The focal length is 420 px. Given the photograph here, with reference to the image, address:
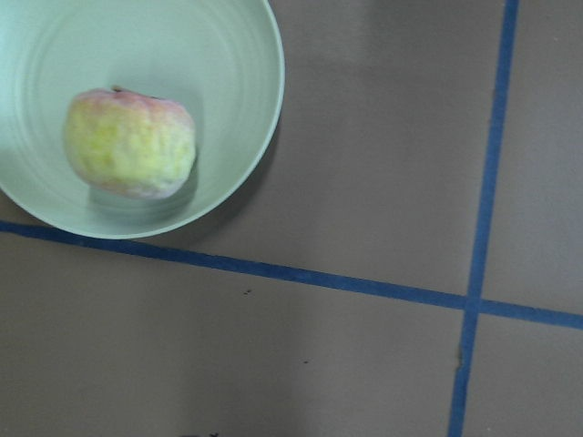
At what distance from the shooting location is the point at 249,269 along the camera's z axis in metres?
0.308

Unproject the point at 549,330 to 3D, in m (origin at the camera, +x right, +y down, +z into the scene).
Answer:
(0.182, 0.080, 0.297)

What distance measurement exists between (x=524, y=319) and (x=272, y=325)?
17.9 cm

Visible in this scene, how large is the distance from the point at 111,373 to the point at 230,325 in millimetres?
95

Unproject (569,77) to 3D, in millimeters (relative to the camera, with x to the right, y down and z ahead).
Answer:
(201, -101, 303)

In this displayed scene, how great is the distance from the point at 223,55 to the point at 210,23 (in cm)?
2.7

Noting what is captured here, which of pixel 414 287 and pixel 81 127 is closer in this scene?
pixel 81 127

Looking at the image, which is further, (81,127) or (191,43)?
(191,43)

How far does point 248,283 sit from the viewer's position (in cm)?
30.8

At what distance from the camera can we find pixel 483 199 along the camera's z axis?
0.993ft

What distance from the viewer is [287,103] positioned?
0.313m

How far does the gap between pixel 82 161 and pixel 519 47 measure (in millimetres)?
308

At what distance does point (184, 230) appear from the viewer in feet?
1.023

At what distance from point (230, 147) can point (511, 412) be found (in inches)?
10.73

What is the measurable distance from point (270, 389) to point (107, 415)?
0.399ft

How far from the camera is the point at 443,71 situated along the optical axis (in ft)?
1.010

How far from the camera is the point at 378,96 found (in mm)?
309

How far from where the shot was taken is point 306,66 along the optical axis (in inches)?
12.33

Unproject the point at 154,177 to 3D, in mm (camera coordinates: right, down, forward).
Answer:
(-83, -24, 253)

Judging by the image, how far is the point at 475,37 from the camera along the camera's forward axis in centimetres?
30.8
